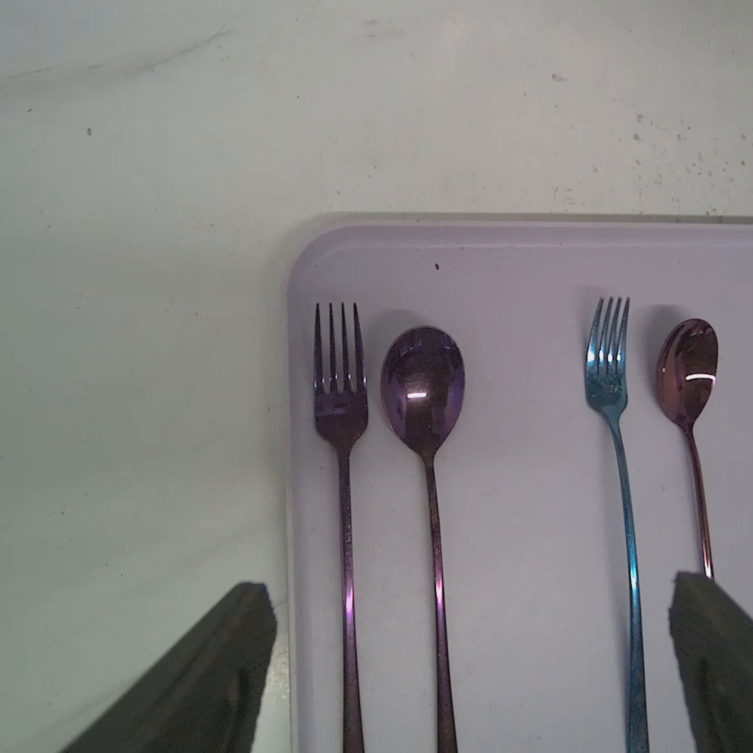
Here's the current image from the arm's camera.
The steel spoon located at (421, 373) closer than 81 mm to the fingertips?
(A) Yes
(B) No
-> (B) No
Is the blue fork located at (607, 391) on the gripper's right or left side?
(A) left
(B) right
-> (B) right
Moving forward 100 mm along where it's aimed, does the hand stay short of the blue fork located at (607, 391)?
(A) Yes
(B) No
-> (A) Yes
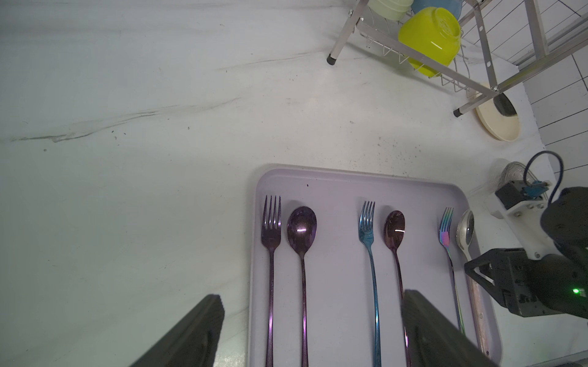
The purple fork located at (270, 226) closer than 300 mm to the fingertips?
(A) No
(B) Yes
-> (B) Yes
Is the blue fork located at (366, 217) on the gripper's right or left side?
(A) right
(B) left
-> (A) right
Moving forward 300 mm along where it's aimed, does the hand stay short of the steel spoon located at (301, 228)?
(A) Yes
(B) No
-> (B) No
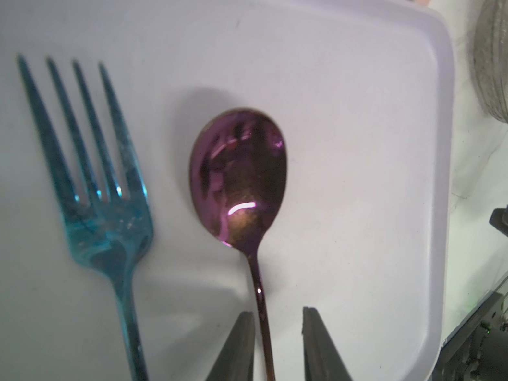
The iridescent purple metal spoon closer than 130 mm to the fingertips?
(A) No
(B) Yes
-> (B) Yes
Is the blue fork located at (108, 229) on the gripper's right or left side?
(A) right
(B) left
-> (B) left
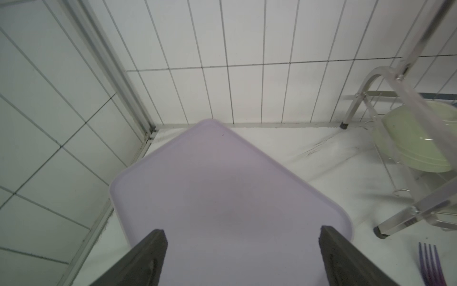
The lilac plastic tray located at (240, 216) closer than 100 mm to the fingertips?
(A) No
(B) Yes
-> (A) No
